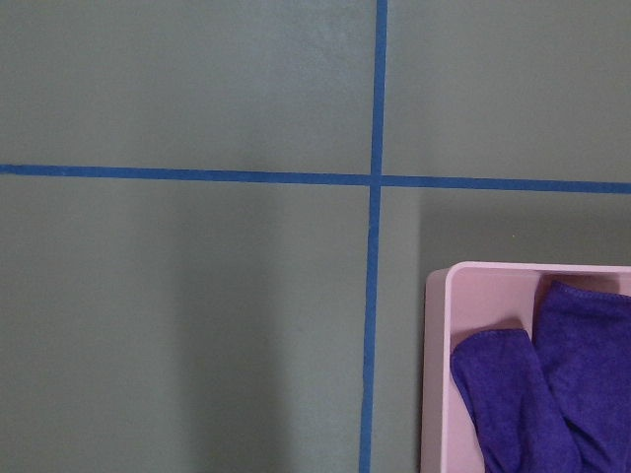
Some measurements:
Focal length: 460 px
> What's the distance from my viewpoint to the spot at pixel <344, 101>? Use cm.
It's roughly 42.0 centimeters from the lens.
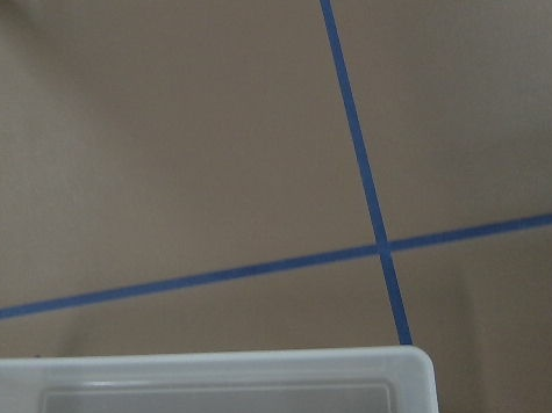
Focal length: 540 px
> What's the distance from my viewpoint to the spot at pixel <418, 129>? Use cm.
It's roughly 57.0 centimeters from the lens.
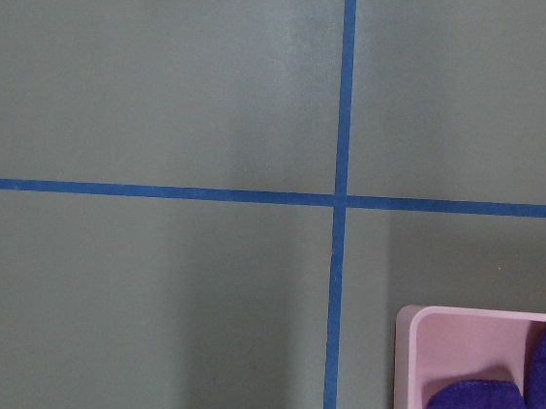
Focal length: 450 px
> What's the distance from my viewpoint to the spot at pixel <202, 398>? Use cm.
It's roughly 36.5 centimeters from the lens.
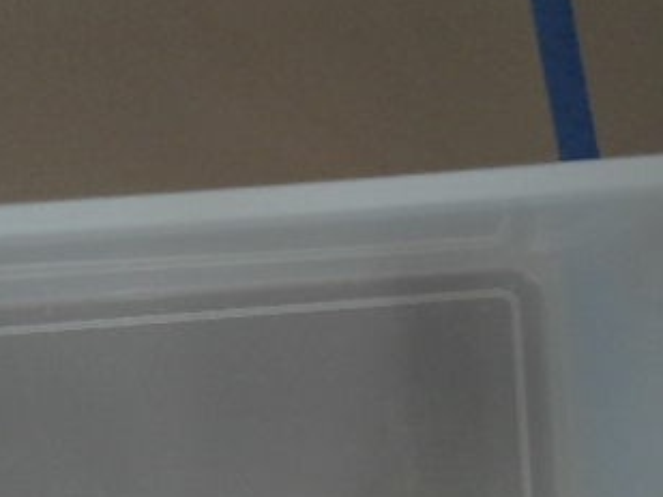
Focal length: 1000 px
> What's the distance from my viewpoint to the spot at pixel <222, 22>? Use cm.
It's roughly 24.6 centimeters from the lens.
